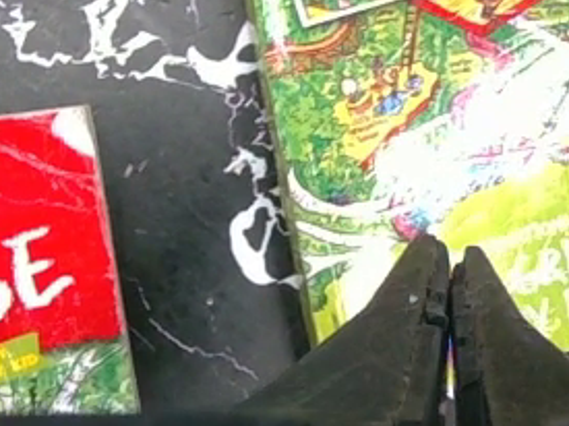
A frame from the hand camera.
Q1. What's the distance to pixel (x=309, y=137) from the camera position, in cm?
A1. 21.3 centimetres

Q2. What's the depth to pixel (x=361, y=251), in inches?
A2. 8.6 inches

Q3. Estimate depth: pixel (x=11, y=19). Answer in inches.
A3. 8.8 inches

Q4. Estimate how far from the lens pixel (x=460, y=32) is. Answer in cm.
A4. 21.5 centimetres

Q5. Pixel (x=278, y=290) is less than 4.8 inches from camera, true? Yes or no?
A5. No

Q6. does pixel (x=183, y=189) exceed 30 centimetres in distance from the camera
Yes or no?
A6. No

